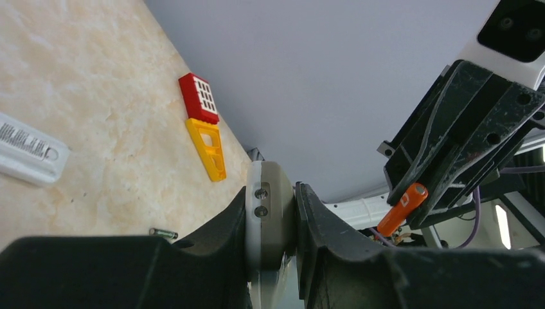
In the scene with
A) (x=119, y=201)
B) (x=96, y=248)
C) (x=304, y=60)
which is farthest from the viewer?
(x=304, y=60)

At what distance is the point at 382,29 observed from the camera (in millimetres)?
618

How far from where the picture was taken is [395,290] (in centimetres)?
3.9

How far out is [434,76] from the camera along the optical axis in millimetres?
671

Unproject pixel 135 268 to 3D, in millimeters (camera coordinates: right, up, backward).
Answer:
(-16, -13, -30)

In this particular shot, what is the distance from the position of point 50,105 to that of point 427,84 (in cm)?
73.8

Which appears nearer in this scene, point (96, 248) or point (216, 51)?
point (96, 248)

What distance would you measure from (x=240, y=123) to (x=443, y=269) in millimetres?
755

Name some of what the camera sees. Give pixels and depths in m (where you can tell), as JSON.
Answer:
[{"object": "orange battery", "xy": [403, 208], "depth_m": 0.166}, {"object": "grey remote control", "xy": [268, 213], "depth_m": 0.109}, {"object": "dark battery", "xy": [164, 234]}]

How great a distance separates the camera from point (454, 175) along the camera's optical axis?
6.87 inches

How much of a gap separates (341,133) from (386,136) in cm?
12.6

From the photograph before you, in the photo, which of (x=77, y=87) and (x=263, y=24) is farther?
(x=263, y=24)

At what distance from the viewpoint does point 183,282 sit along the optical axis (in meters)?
0.037

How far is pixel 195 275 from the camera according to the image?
43mm

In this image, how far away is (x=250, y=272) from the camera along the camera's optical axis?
0.104m

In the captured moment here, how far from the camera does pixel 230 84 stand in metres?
0.708

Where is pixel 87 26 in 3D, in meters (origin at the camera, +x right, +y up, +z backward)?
(-0.274, 0.185, -0.397)

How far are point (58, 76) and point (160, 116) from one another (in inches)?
6.41
